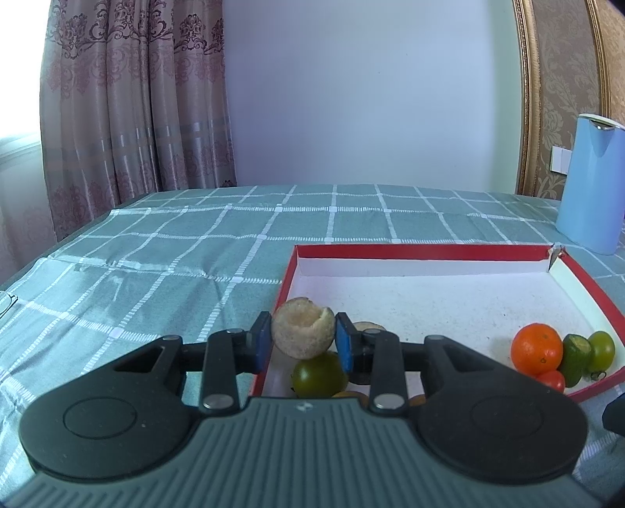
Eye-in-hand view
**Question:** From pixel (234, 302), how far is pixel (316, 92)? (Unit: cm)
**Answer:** 103.0 centimetres

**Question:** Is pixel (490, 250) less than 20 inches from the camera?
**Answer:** yes

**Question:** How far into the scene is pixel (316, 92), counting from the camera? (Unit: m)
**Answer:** 1.039 metres

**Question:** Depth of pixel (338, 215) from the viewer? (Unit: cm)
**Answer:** 45.6 centimetres

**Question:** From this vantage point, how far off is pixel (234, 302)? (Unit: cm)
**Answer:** 26.4 centimetres

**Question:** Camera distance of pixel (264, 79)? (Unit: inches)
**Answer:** 42.7 inches

